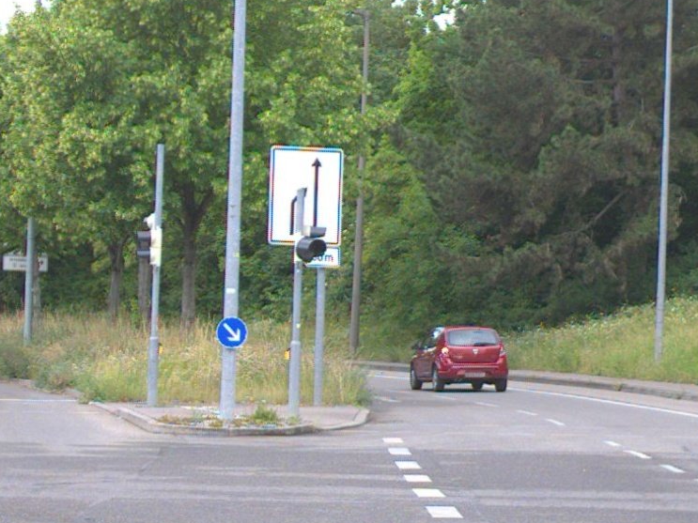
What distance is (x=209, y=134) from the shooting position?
60982 mm

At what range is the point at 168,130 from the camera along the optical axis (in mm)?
61020

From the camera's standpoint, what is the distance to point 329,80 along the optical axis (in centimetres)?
6240

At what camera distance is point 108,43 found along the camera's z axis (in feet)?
202

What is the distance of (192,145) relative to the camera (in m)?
61.2

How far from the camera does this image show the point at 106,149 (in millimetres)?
60738

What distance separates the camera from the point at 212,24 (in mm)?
62751
